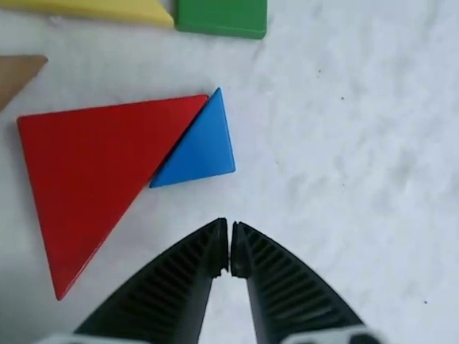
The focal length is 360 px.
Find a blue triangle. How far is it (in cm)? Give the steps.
Position in the image: (197, 151)
Opposite edges: (183, 136), (233, 171)
Size in pixels = sqrt((233 - 183)^2 + (171 - 136)^2) = 61 px
Actual size: about 3.3 cm
Depth = focal length * actual size / size in pixels = 360 * 3.3 / 61 = 19.5 cm
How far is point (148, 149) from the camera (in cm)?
18.7
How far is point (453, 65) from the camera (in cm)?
24.3
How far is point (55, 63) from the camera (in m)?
0.19
